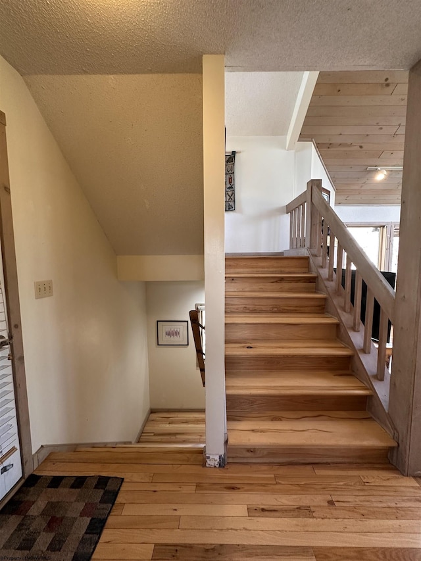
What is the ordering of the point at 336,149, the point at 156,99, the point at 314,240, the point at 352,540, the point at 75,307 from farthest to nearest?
the point at 336,149
the point at 314,240
the point at 75,307
the point at 156,99
the point at 352,540

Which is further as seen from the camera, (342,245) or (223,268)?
(342,245)

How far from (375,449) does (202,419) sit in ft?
9.87

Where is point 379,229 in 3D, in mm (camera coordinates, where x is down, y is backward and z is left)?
(-979, -4902, -3261)

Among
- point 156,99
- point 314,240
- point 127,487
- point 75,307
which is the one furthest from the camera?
point 314,240

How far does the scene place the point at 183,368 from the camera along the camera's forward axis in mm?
4156

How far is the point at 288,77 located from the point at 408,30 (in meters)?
2.67

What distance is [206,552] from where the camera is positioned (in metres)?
1.01

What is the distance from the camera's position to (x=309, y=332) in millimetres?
2096

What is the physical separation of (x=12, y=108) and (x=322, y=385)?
2.46 metres

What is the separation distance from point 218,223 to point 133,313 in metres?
2.49

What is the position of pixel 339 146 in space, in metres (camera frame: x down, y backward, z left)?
(-1.97, -3.74, -1.90)

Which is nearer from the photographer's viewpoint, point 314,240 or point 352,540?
point 352,540

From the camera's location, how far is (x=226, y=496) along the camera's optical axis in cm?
124

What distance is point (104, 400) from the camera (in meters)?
2.46

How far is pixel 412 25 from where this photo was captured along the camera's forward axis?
1111mm

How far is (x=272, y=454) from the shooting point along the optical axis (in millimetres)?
1425

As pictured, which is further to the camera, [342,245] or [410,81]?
[342,245]

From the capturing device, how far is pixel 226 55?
4.21ft

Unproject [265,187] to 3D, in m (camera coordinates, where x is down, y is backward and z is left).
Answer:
(-1.48, -4.03, -0.87)

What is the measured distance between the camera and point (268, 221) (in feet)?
13.4

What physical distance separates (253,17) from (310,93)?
8.38ft

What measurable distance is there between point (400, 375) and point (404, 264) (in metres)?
0.61
